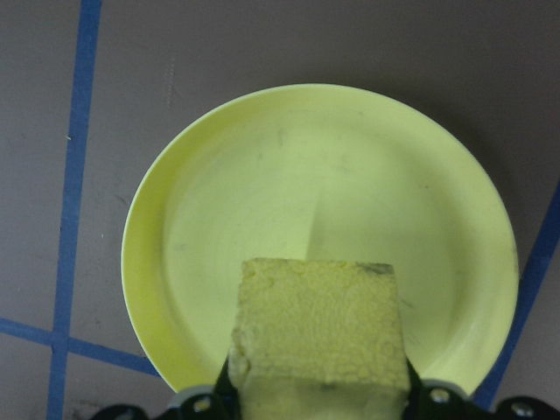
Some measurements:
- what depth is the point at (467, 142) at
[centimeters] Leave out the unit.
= 18.6
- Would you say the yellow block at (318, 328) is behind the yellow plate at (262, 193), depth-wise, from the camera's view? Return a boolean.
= false
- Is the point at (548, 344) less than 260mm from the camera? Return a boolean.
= true
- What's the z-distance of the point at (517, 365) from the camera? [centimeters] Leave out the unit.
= 20.8
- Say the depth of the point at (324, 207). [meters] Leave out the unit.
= 0.198
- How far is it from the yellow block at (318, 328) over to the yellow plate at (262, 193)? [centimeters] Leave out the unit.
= 8.7
